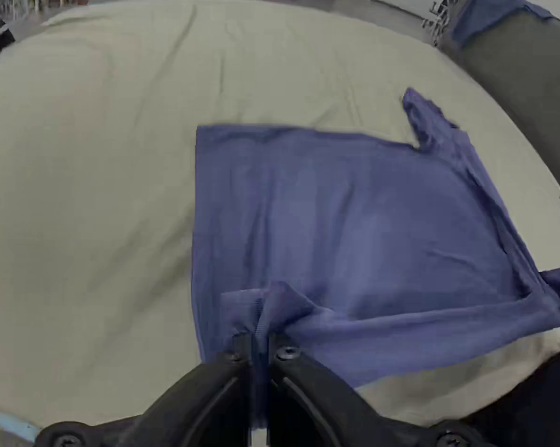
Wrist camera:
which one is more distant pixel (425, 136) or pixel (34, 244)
pixel (425, 136)
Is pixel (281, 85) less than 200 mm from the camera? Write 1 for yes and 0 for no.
0
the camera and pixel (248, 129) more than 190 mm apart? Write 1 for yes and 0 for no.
1
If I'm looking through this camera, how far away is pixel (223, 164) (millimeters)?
332
